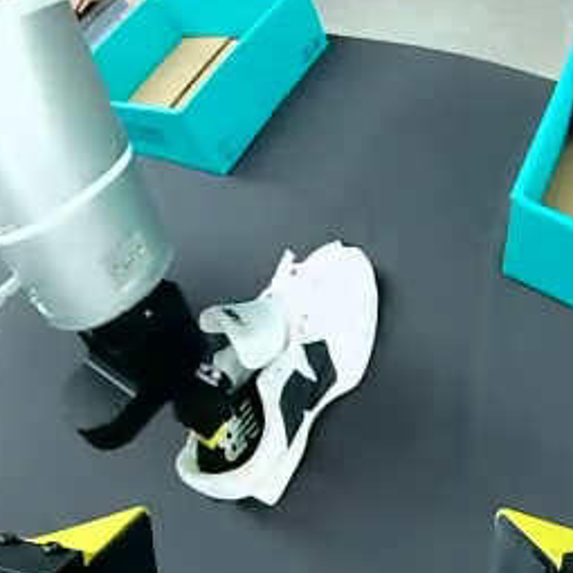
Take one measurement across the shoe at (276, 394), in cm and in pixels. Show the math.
True size ≈ 23.9 cm
Edge pixels: (258, 499), (299, 262)
Size in the image = sqrt((299 - 258)^2 + (499 - 262)^2) = 241 px
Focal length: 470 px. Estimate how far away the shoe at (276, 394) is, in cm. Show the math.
Depth = focal length * true size / size in the image = 470 * 23.9 / 241 = 46.6 cm
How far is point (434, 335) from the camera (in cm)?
48.2
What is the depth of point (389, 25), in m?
1.735
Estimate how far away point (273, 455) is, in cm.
42.5
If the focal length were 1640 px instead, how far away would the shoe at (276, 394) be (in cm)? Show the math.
Depth = focal length * true size / size in the image = 1640 * 23.9 / 241 = 162.6 cm
